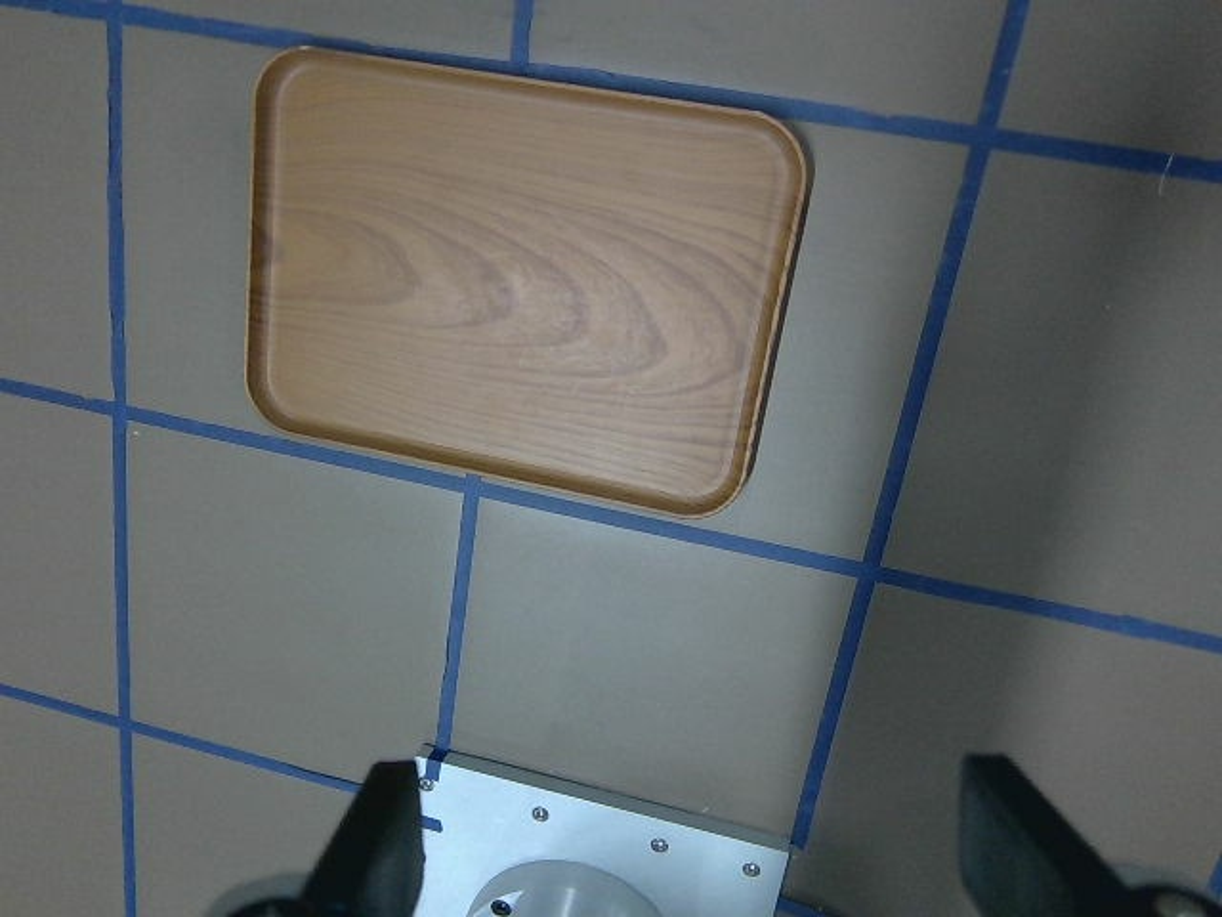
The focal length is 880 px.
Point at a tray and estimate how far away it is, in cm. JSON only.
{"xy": [520, 277], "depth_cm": 49.7}
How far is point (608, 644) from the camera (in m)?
0.551
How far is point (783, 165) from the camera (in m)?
0.454
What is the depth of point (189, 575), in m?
0.596
